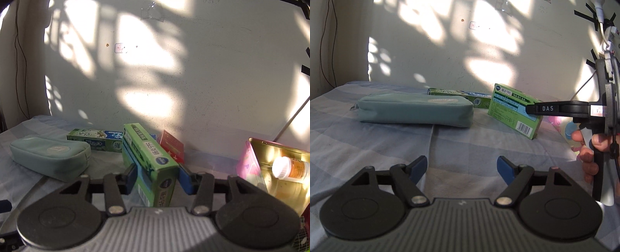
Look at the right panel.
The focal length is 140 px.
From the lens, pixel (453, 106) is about 23.7 cm away.
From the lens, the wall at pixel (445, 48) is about 37.5 cm away.
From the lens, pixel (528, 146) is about 24.9 cm away.
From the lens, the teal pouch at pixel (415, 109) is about 22.3 cm away.
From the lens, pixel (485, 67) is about 39.8 cm away.
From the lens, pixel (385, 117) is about 21.7 cm away.
